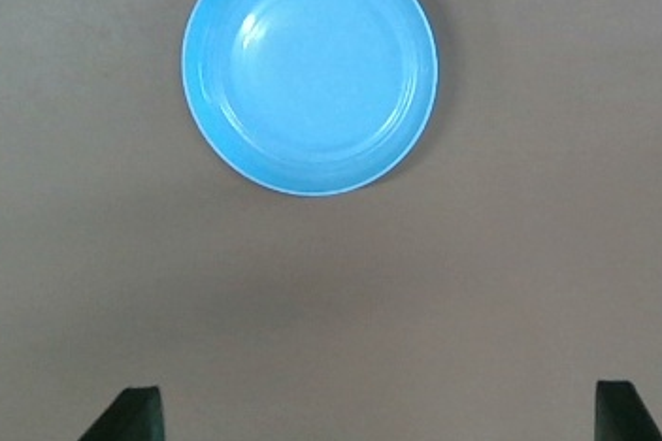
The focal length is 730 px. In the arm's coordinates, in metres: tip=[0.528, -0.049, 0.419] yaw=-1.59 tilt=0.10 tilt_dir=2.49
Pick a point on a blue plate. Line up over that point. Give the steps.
Blue plate: pixel (308, 51)
Spot straight below the gripper: (448, 113)
Gap right in the picture ≈ -0.110 m
Gap up in the picture ≈ 0.051 m
Picture right, in the arm's axes = (cos(yaw), sin(yaw)) = (cos(-1.59), sin(-1.59)) = (-0.019, -1.000)
Picture up, in the arm's axes = (-sin(yaw), cos(yaw)) = (1.000, -0.019)
Move = gap right · picture right + gap up · picture up = -0.110 · (-0.019, -1.000) + 0.051 · (1.000, -0.019) = (0.053, 0.109) m
New position = tip + move = (0.528, -0.049) + (0.053, 0.109) = (0.581, 0.060) m
Distance to move = √(0.053² + 0.109²) = 0.121 m
Lined up already (within 0.02 m)? 0.121 ≥ 0.02, so no
